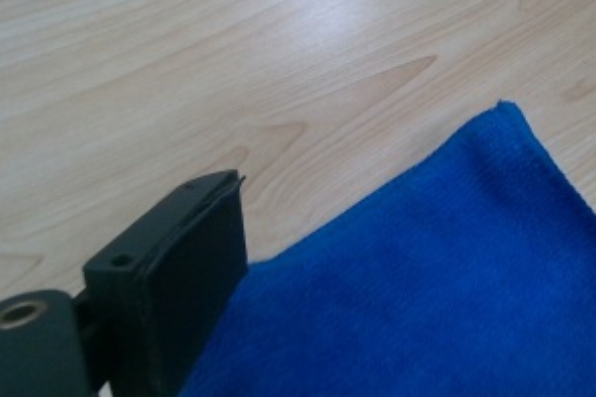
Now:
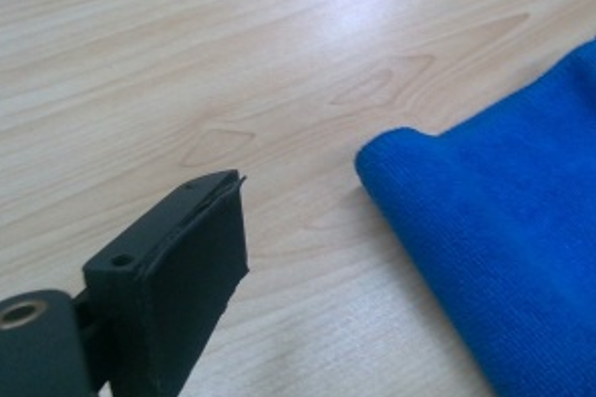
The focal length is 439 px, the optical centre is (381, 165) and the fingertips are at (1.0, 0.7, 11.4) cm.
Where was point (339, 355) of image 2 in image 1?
out of view
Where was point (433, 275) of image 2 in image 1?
out of view
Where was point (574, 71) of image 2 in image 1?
[471, 150]
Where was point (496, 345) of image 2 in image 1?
out of view
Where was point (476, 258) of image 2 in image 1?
out of view
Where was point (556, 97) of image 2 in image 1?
[449, 184]
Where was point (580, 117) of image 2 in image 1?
[480, 210]
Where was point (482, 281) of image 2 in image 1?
out of view
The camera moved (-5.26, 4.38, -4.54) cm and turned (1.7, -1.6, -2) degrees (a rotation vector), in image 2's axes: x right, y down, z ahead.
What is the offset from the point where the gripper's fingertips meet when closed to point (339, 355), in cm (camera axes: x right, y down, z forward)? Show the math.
Same point in image 1: out of view, so can't triangulate
Depth by eye: about 14.3 cm
Right of the camera = (x - centre x) * depth / focal length = (339 - 381) * 14.3 / 439 = -1.4 cm
Down from the camera = (y - centre y) * depth / focal length = (355 - 165) * 14.3 / 439 = 6.2 cm
From the fingertips = (right, down, depth) - fingertips = (-1.4, 6.2, 14.3) - (1.0, 0.7, 11.4) = (-2.4, 5.5, 2.9) cm
Between the fingers? no
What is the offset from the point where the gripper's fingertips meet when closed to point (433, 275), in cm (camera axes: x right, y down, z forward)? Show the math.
Same point in image 1: out of view, so can't triangulate
Depth by eye: about 14.5 cm
Right of the camera = (x - centre x) * depth / focal length = (433 - 381) * 14.5 / 439 = 1.7 cm
Down from the camera = (y - centre y) * depth / focal length = (275 - 165) * 14.5 / 439 = 3.6 cm
From the fingertips = (right, down, depth) - fingertips = (1.7, 3.6, 14.5) - (1.0, 0.7, 11.4) = (0.7, 2.9, 3.1) cm
Between the fingers? no
